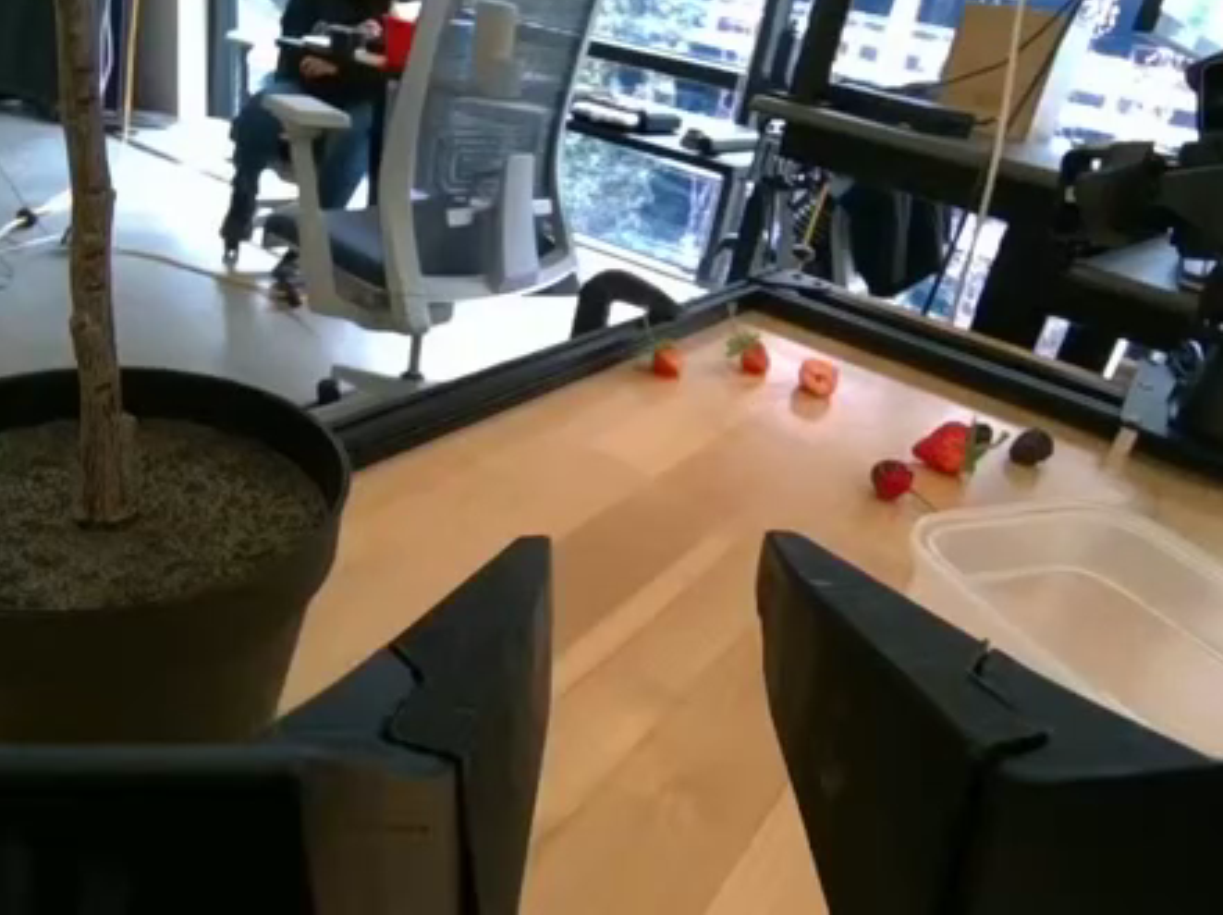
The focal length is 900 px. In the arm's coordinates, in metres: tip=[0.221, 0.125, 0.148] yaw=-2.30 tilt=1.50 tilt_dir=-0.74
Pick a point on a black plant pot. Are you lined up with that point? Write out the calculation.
Black plant pot: pixel (156, 669)
Going straight down, the gripper lands: below the picture
Error right in the picture: about -0.090 m
Error up in the picture: about 0.074 m
Picture right, in the arm's axes = (cos(yaw), sin(yaw)) = (cos(-2.30), sin(-2.30)) = (-0.666, -0.746)
Picture up, in the arm's axes = (-sin(yaw), cos(yaw)) = (0.746, -0.666)
Move = error right * picture right + error up * picture up = -0.090 * (-0.666, -0.746) + 0.074 * (0.746, -0.666) = (0.115, 0.018) m
Goal = tip + move = (0.221, 0.125) + (0.115, 0.018) = (0.336, 0.143) m
Length of the move = sqrt(0.115^2 + 0.018^2) = 0.116 m
Lined up (within 0.02 m)? 0.116 >= 0.02, so no
